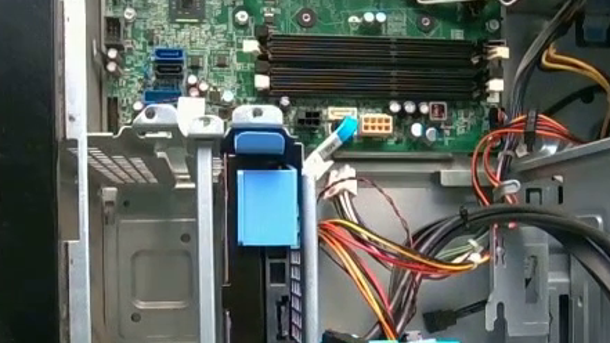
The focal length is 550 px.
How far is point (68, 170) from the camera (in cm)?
16.9
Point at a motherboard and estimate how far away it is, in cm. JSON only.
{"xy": [291, 11], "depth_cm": 32.7}
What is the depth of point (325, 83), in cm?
32.3
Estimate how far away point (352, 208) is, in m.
0.32
